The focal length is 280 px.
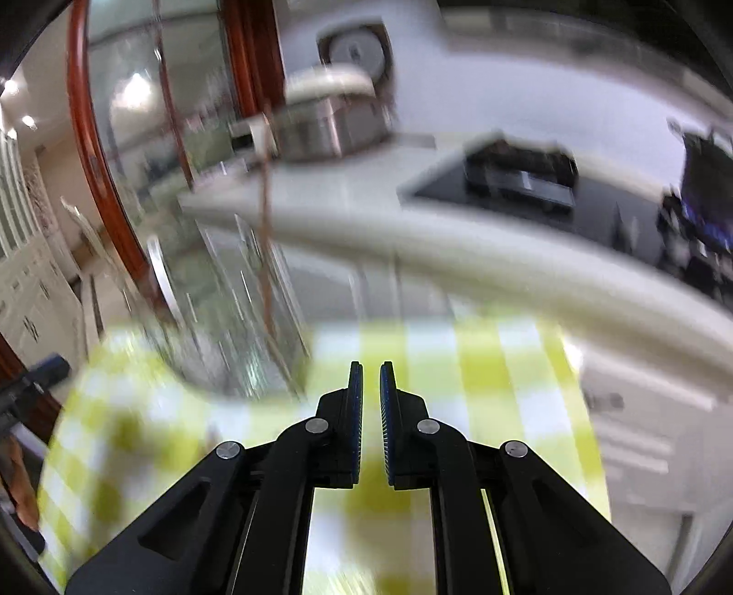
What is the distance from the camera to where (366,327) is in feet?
1.196

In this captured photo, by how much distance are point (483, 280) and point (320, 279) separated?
340 mm

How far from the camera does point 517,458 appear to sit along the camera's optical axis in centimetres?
6.0

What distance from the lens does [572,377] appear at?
0.255m

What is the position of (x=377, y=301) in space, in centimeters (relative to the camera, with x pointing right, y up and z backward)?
(1.7, 0.2, -51.4)

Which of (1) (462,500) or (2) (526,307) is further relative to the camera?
(2) (526,307)

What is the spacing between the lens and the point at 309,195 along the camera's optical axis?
0.492m

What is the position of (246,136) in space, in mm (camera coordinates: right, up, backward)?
(-386, 527, -723)

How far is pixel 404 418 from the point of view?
8.7cm

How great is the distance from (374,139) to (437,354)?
63.0 cm

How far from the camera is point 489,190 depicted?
41.2 cm

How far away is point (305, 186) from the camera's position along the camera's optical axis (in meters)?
0.541

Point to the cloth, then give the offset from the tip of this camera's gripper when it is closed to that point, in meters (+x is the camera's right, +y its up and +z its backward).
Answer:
(480,365), offset (0.123, -0.033, -0.162)

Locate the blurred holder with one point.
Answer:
(230, 321)

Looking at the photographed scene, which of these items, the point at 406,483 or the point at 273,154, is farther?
the point at 273,154

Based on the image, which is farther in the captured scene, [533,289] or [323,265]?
[323,265]

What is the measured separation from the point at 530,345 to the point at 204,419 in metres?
0.398

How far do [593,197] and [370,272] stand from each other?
0.464 m

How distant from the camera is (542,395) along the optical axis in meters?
0.249
